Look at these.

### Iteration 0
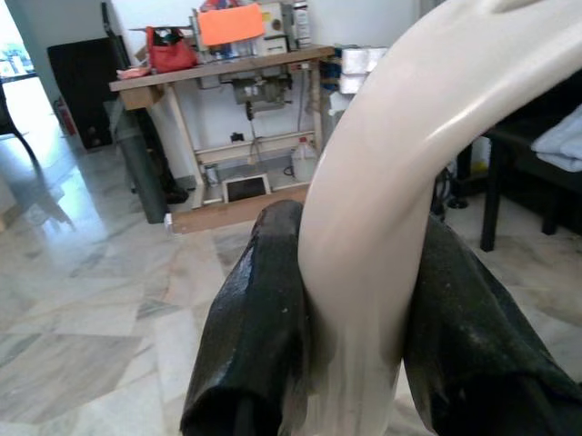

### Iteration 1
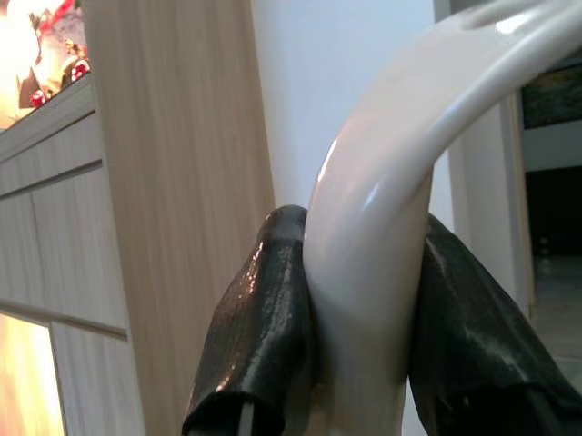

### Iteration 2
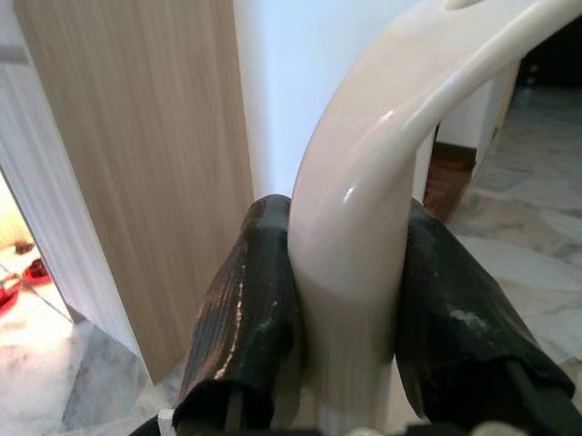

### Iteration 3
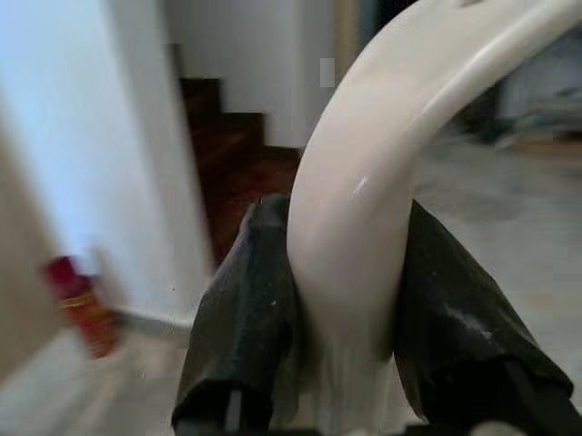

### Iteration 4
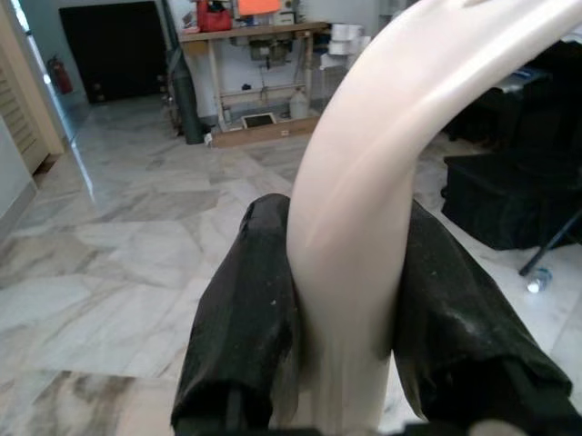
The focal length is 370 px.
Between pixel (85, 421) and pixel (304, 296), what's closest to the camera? pixel (304, 296)
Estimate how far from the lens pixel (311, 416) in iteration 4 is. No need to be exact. ~3in
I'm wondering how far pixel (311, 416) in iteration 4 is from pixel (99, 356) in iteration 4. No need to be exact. ~46in
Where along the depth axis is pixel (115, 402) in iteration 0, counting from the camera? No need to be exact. ~37in
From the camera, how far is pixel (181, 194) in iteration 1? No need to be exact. ~30in
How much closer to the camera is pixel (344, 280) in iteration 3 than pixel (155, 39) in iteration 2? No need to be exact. 25in
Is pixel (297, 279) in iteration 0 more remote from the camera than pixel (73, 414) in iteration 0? no
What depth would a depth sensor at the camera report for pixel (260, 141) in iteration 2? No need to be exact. ~37in
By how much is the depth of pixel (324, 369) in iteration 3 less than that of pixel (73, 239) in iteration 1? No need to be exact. 26in
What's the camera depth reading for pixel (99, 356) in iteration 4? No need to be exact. ~41in
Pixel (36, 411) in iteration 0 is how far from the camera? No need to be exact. ~37in
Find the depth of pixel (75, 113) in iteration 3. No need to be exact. ~31in
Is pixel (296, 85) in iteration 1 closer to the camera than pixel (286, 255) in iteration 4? no
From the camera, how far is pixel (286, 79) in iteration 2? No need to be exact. ~32in
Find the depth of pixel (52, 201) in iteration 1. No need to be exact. ~31in
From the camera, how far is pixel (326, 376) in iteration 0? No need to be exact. ~3in
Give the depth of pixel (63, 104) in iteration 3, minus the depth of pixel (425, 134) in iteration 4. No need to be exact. 28in
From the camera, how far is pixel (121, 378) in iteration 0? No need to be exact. ~39in
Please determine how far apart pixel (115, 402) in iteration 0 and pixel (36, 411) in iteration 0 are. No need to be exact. ~8in
